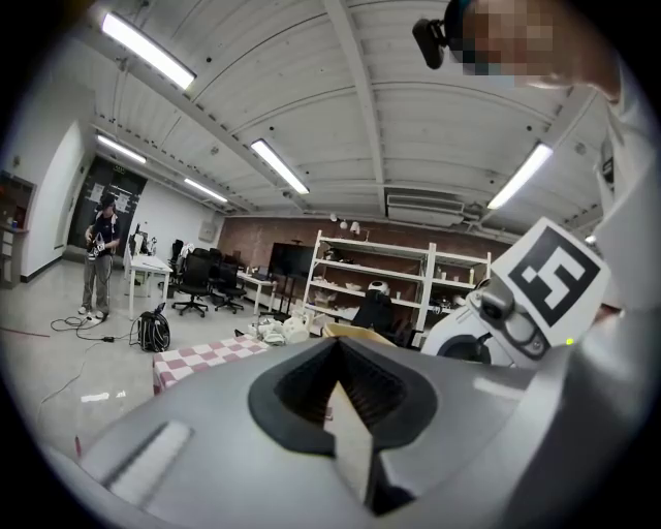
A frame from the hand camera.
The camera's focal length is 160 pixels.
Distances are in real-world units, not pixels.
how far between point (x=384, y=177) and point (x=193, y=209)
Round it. 575cm or so.
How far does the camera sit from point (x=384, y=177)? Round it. Looks like 225cm.
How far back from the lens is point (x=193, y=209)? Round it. It's roughly 401cm from the lens.
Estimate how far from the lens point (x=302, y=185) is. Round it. That's 229cm.
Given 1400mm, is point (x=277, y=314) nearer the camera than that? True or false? false
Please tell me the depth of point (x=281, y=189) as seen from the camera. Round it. 278cm, roughly.
